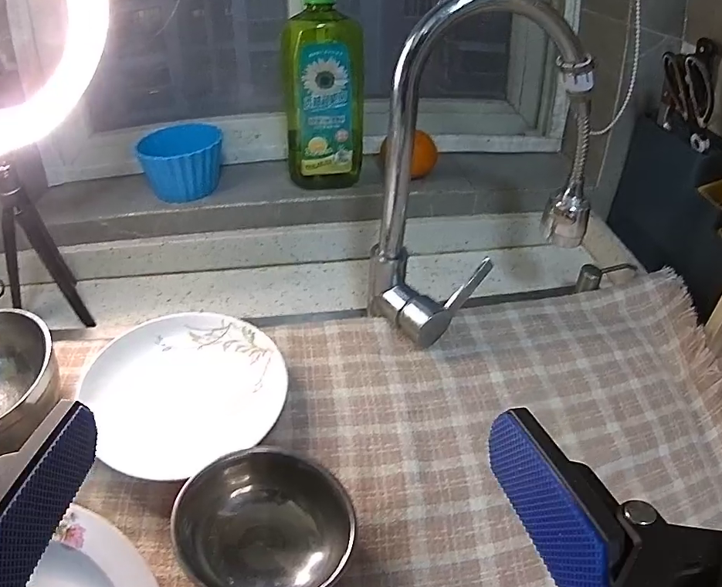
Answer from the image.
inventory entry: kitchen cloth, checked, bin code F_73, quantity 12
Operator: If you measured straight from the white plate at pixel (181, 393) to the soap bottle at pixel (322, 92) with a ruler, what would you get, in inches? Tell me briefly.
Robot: ~13.5 inches
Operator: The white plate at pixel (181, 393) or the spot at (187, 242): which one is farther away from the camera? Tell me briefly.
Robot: It would be the spot at (187, 242).
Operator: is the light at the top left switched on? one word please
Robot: yes
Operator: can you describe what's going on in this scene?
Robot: it's a kitchen counter by a window, with a checked cloth spread out and plates and metal bowls on its left side. a chrome faucet stands near the middle, and the ledge behind holds a blue cup, a green bottle and an orange fruit. two gripper fingers with blue textured pads reach in from the lower corners.
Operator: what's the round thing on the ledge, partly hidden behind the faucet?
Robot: it's an orange fruit, probably an orange.
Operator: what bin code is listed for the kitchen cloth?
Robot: the bin code listed is F_73.
